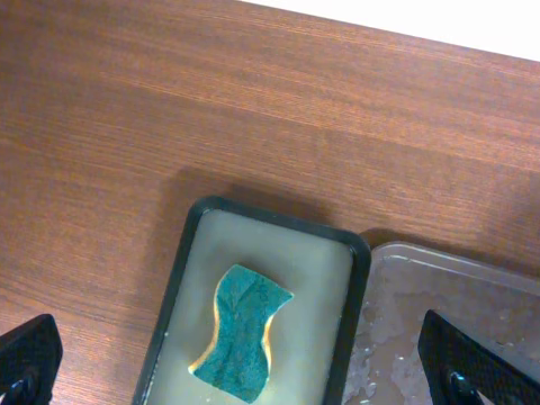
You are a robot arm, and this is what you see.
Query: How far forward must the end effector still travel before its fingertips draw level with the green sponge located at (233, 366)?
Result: Looks like 173 mm.
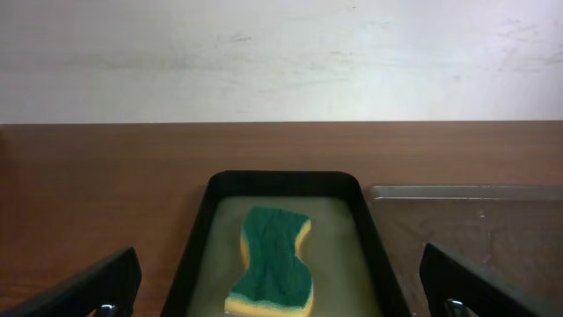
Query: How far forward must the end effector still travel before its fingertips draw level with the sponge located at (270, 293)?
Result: Looks like 91 mm.
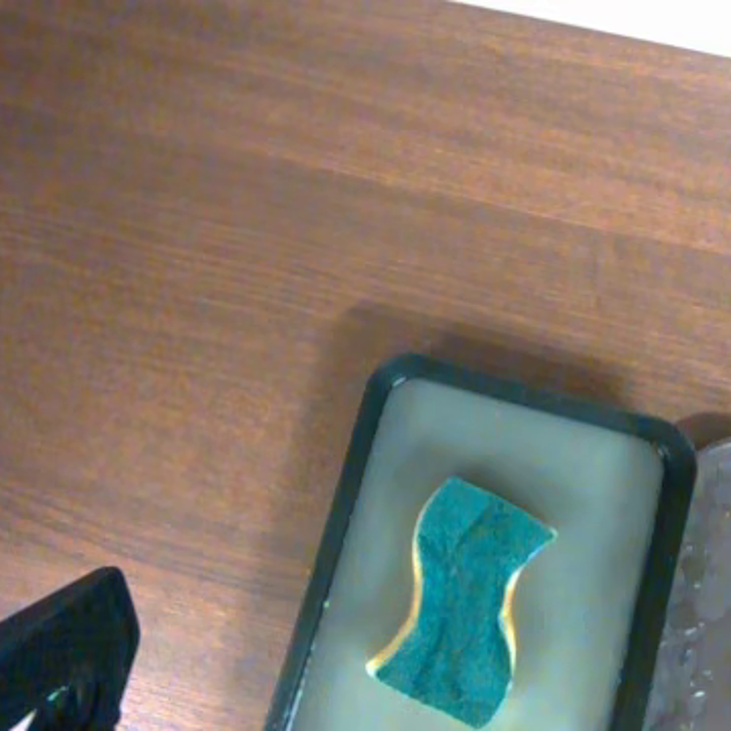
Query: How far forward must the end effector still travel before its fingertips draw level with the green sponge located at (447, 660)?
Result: Looks like 173 mm.
